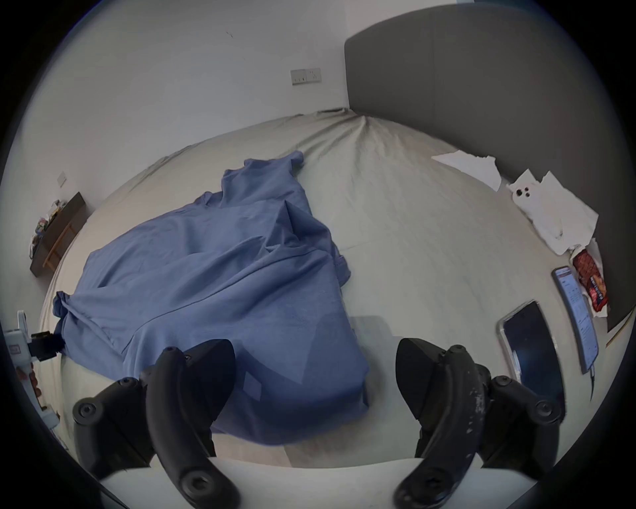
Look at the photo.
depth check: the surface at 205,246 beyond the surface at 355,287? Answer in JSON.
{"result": true}
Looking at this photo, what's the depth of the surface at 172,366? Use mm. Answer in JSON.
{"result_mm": 65}
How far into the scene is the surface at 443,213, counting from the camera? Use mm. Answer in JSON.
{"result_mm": 206}
